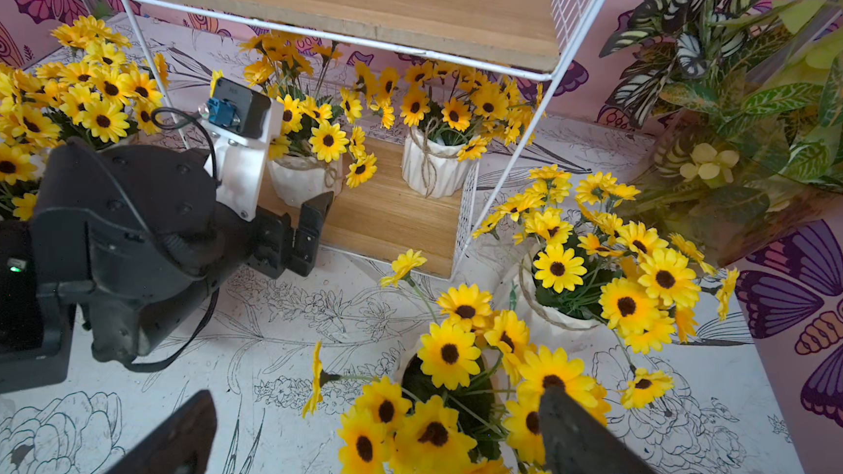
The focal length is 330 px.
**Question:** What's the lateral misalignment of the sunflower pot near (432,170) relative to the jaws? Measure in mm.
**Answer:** 67 millimeters to the right

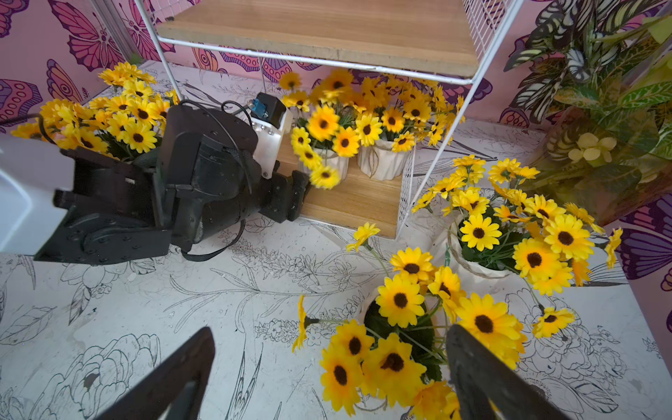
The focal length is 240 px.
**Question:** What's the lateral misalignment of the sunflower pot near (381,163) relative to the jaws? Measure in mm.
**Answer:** 86 millimeters to the right

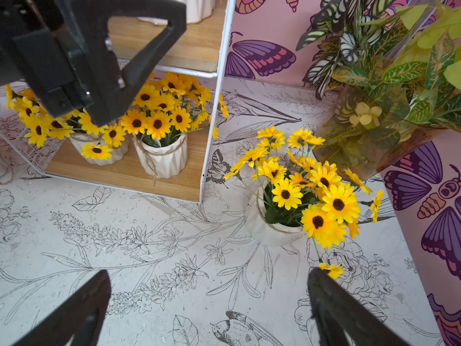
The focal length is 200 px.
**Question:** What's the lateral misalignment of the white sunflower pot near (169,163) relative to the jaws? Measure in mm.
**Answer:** 69 millimeters to the left

